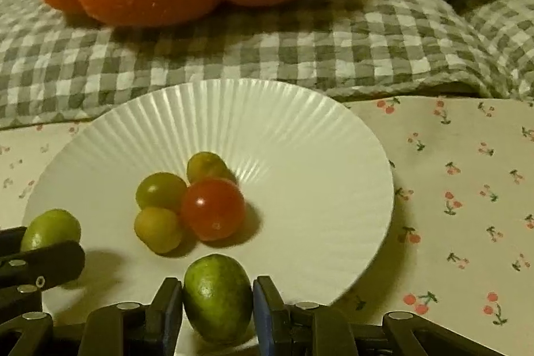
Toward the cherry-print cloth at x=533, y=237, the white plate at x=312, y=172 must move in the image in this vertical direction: down.
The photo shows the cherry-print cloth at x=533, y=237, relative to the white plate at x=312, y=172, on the right.
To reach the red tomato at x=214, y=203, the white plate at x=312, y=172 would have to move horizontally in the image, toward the left.
